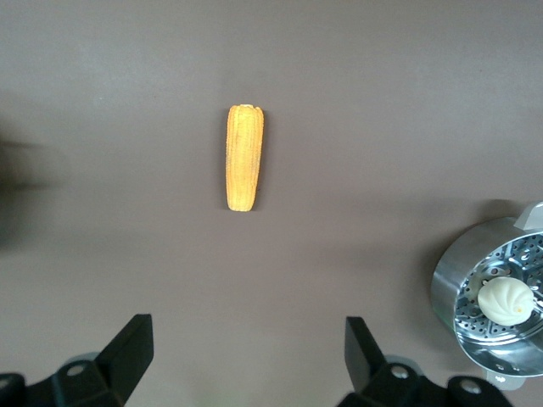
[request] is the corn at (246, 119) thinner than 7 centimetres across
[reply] Yes
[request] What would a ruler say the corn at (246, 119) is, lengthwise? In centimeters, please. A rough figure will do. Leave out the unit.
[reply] 15
